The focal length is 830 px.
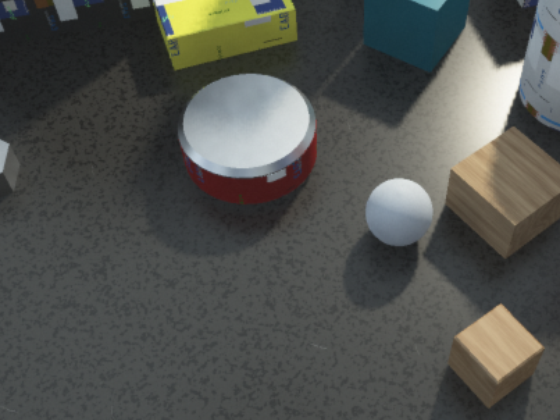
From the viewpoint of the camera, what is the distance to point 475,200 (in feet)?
1.571

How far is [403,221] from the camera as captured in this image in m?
0.466

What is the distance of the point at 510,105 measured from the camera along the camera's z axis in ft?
1.827

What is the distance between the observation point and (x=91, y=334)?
474mm

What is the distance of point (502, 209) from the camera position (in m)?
0.464

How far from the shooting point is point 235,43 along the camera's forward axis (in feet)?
1.936

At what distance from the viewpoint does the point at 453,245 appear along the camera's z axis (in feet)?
1.618

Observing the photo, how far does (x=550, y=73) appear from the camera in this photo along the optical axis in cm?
50.6

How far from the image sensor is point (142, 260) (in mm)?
501
